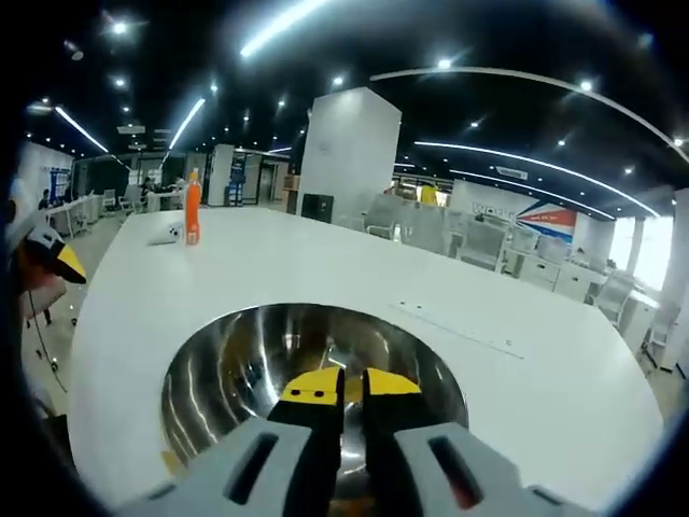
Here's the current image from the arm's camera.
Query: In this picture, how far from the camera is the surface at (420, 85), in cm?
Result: about 248.2 centimeters
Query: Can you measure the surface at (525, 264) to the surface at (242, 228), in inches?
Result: about 89.9 inches
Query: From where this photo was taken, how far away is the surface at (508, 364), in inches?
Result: about 10.7 inches
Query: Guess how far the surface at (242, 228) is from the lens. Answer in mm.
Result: about 908 millimeters
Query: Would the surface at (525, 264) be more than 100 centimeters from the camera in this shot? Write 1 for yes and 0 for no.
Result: 1
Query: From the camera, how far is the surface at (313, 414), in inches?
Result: about 2.5 inches
